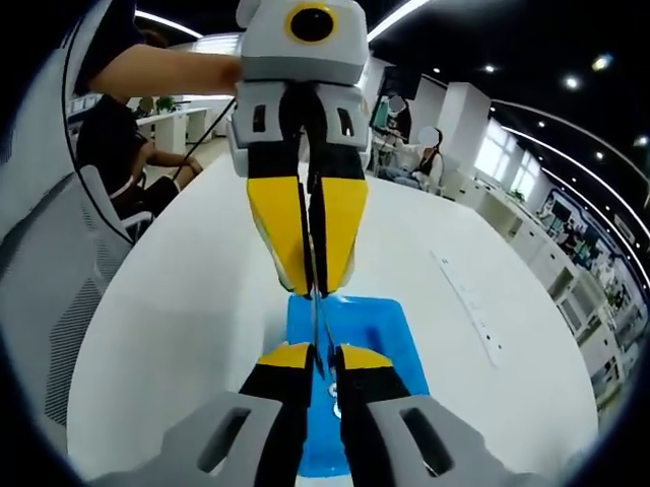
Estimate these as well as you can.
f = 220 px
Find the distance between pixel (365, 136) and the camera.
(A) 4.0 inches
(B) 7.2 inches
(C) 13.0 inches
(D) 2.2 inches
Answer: (A) 4.0 inches
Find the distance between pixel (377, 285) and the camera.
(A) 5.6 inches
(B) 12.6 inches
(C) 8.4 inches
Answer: (B) 12.6 inches
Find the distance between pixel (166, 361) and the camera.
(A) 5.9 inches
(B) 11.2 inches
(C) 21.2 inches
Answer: (A) 5.9 inches
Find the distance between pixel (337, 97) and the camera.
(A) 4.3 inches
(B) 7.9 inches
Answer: (A) 4.3 inches
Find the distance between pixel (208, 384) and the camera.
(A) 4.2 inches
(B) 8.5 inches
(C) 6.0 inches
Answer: (C) 6.0 inches
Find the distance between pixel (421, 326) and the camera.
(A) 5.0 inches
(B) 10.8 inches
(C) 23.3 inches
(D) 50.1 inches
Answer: (B) 10.8 inches
